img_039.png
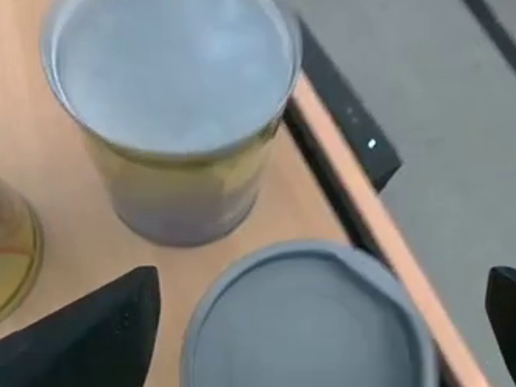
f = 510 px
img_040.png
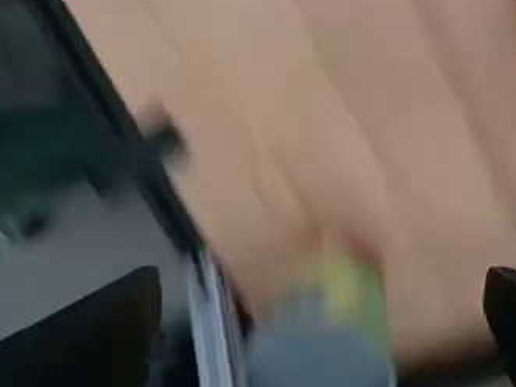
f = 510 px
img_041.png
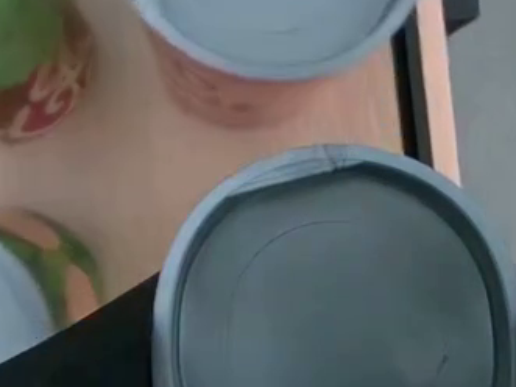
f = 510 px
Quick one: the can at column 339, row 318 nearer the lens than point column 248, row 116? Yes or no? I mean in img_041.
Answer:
yes
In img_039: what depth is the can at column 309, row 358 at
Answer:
0.129m
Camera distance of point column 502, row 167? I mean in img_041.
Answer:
1.124m
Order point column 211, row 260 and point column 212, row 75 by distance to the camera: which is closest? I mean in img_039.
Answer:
point column 212, row 75
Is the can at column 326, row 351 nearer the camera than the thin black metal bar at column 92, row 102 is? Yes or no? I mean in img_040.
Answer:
yes
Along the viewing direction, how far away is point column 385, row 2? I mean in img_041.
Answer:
0.102m
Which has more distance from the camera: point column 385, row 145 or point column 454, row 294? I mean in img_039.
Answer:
point column 454, row 294
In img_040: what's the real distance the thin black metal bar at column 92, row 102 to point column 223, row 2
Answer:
0.088m
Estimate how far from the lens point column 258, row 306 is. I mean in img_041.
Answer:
0.090m
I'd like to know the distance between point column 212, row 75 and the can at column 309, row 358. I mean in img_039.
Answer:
0.078m
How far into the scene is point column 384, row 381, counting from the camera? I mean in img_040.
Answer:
0.199m
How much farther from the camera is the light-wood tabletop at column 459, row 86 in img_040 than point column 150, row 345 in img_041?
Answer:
0.151m
